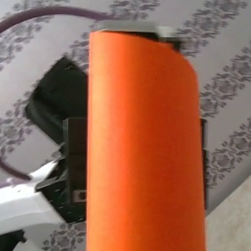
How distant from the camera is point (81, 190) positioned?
0.793 ft

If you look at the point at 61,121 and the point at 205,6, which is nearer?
the point at 61,121

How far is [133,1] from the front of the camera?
71.9 centimetres

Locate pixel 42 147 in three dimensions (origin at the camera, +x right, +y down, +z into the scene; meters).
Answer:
(-0.184, 0.050, 0.769)

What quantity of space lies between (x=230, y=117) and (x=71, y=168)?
0.61 metres

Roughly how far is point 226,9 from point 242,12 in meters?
0.04

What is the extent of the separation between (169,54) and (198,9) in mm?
705

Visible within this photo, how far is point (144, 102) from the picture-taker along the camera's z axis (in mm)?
67

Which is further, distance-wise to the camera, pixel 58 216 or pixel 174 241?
pixel 58 216

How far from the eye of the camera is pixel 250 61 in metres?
0.74

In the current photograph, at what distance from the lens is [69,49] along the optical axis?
0.73m

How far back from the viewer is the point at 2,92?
74.5 centimetres

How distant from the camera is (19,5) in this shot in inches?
28.35

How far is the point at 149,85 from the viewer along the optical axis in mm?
68

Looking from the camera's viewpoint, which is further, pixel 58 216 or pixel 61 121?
pixel 58 216

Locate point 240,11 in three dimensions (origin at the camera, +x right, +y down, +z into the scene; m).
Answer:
(0.246, -0.244, 0.719)
